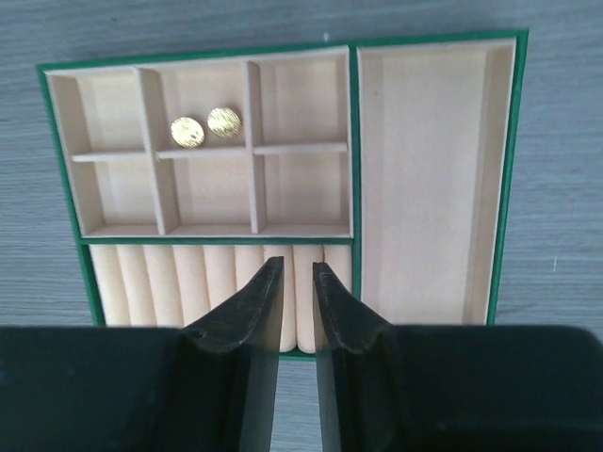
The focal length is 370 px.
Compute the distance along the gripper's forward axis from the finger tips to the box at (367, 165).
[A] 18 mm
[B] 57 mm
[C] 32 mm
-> B
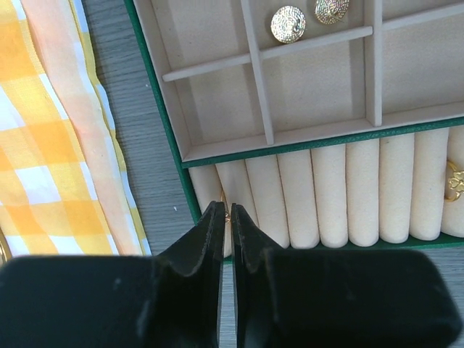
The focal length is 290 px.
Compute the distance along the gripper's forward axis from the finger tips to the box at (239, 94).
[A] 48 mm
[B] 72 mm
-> A
